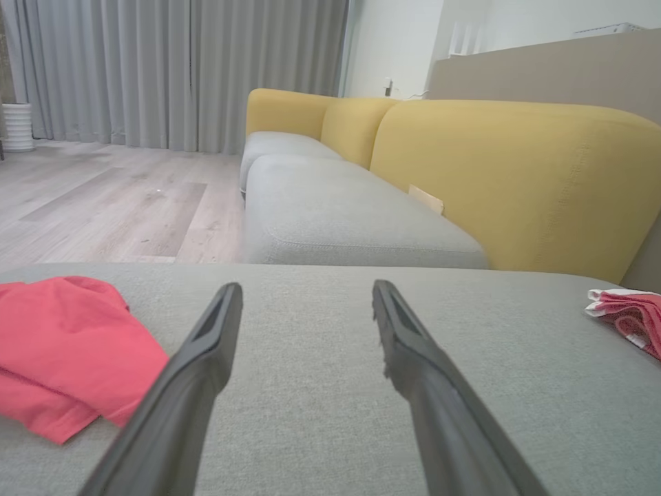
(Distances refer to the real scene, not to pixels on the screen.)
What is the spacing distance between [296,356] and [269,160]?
4.155ft

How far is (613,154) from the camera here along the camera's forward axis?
0.704m

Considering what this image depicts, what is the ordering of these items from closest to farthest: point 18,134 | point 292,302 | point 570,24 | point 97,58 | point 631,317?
point 292,302, point 631,317, point 570,24, point 18,134, point 97,58

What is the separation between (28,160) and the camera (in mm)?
2308

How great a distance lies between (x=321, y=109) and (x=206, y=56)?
1.452 meters

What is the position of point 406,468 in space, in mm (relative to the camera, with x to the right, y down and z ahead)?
(52, 151, 226)

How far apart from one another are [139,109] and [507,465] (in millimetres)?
4054

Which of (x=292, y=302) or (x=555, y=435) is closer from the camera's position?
(x=555, y=435)

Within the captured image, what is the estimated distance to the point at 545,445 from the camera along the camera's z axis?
261 millimetres

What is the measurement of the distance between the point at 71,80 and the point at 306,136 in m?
2.464

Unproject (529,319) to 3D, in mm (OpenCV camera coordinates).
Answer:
(248, 90, 431)

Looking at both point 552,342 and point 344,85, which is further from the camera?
point 344,85

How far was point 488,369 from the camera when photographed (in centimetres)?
32.8

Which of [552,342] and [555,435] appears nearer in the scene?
[555,435]

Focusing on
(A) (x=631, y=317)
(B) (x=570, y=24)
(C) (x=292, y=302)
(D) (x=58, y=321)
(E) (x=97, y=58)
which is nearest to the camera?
(D) (x=58, y=321)

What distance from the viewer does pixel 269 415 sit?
0.243 metres

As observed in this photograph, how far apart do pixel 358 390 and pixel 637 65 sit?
1.129 meters

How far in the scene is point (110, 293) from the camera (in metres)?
0.305

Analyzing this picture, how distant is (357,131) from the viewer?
74.84 inches

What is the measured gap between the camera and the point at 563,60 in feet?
3.600

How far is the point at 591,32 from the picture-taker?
106.5 centimetres

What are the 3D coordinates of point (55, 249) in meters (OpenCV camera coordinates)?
(-1.034, 0.004, 1.169)

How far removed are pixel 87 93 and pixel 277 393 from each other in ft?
13.362
